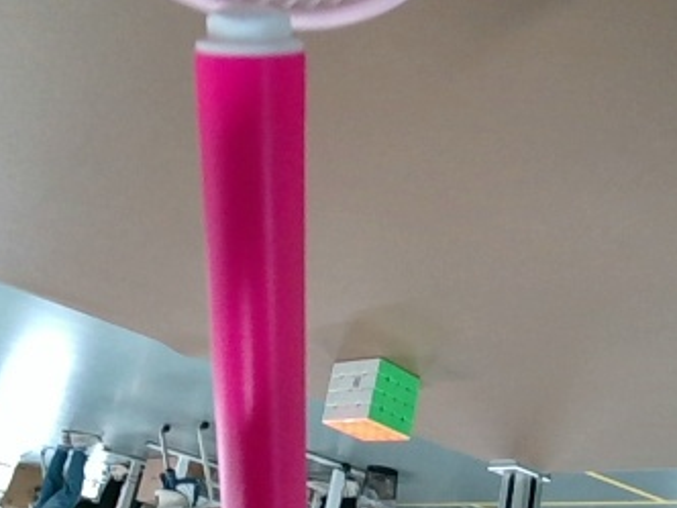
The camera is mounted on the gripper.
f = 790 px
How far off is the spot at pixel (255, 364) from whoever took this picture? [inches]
4.9 in
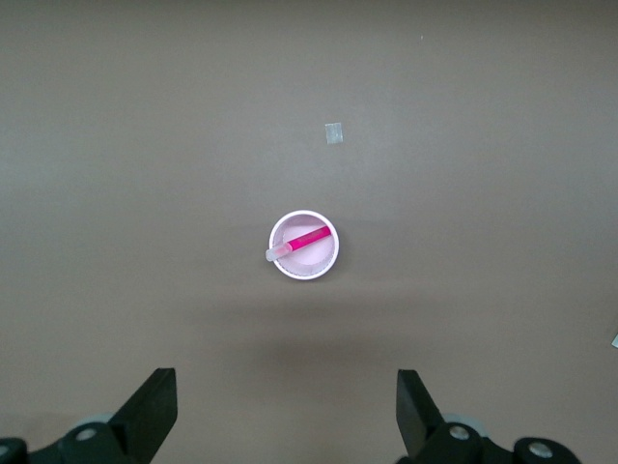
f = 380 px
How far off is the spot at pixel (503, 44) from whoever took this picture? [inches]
21.5 in
